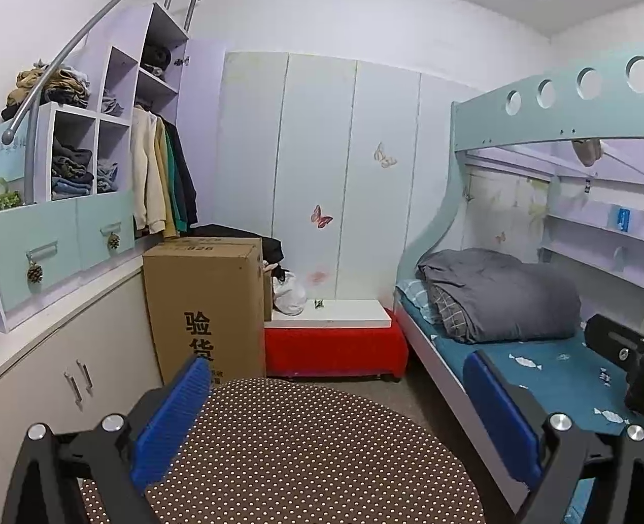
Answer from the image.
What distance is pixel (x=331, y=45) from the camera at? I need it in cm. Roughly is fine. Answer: roughly 156 cm
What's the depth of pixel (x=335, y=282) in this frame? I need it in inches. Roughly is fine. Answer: roughly 75 in
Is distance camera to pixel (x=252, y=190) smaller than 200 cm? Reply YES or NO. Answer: YES
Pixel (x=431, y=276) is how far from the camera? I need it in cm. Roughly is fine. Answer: roughly 164 cm
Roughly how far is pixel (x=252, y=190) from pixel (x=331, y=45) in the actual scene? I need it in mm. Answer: roughly 1009 mm
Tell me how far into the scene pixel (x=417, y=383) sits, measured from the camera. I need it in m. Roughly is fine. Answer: roughly 1.68 m
